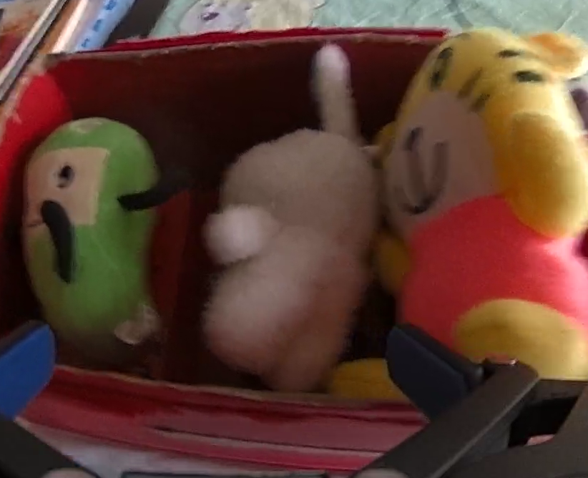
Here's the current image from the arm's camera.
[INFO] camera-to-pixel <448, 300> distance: 0.19 metres
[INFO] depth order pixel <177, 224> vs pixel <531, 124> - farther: pixel <177, 224>
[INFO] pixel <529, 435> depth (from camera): 0.09 metres
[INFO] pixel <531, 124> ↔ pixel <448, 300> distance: 0.07 metres
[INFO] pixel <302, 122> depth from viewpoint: 0.30 metres
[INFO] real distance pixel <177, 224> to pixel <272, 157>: 0.10 metres
